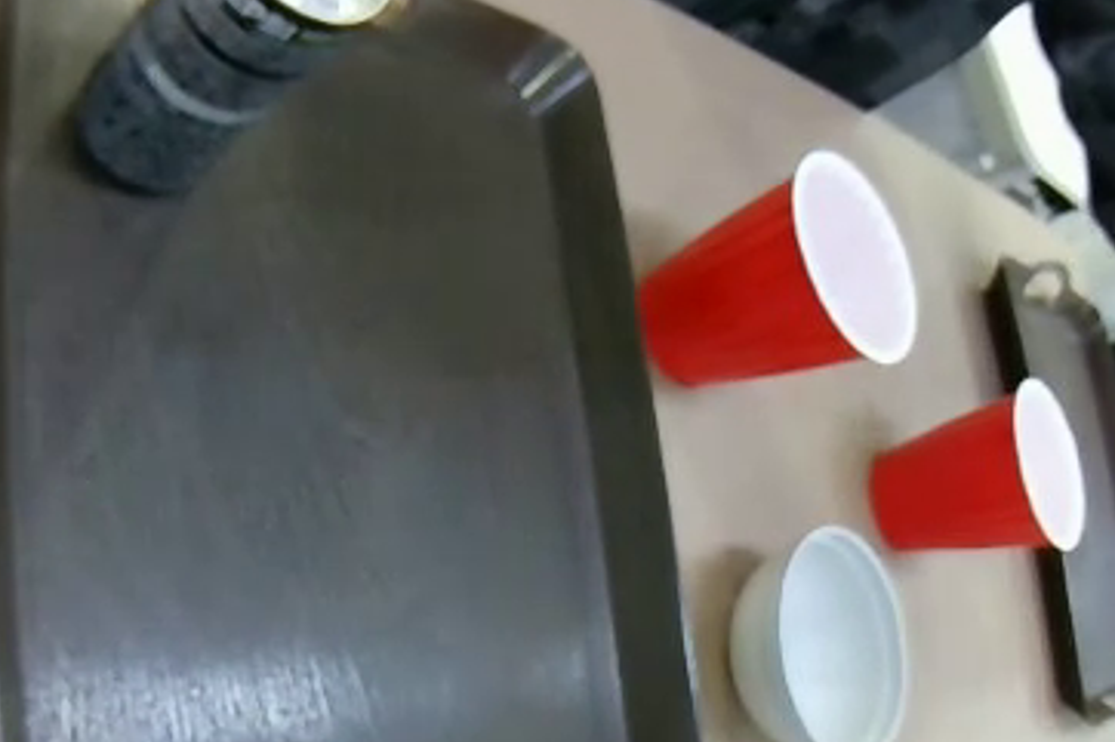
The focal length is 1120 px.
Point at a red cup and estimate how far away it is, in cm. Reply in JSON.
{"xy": [799, 281], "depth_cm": 43.8}
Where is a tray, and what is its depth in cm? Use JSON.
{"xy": [334, 626], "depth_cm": 38.5}
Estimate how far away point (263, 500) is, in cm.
37.6
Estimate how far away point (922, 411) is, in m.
0.682
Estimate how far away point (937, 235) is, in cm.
76.6
